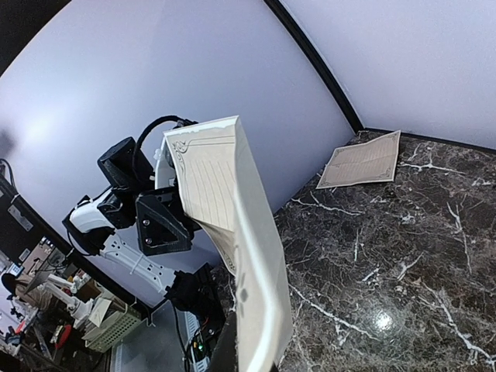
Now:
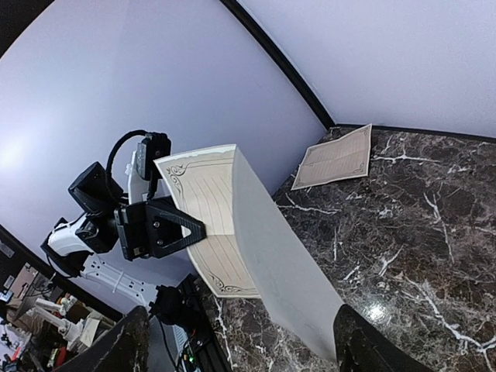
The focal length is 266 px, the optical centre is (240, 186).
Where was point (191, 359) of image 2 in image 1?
[200, 347]
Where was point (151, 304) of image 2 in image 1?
[167, 288]
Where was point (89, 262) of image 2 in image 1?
[110, 241]
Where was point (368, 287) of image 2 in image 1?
[386, 290]
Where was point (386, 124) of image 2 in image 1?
[415, 132]
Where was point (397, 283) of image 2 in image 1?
[414, 288]
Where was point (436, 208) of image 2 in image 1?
[458, 218]
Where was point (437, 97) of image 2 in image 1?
[467, 109]
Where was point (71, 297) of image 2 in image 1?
[84, 276]
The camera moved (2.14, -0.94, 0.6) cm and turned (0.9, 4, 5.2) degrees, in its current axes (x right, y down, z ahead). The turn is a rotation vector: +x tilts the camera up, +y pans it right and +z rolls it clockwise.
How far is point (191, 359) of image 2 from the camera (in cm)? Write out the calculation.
Same point in image 1: (200, 347)
Lens distortion: too large to triangulate
Depth ≈ 56.2 cm
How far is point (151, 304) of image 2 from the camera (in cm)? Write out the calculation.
Same point in image 1: (167, 288)
Lens distortion: too large to triangulate
Depth ≈ 56.8 cm
